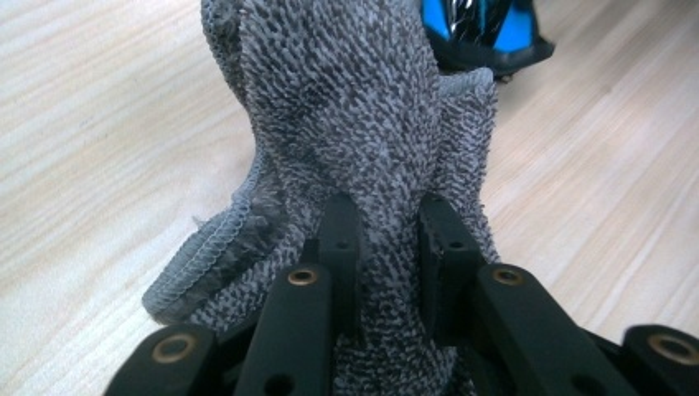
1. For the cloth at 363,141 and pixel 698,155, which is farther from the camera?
Pixel 698,155
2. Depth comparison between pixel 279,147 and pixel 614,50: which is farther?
Pixel 614,50
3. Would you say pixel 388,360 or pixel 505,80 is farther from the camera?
Pixel 505,80
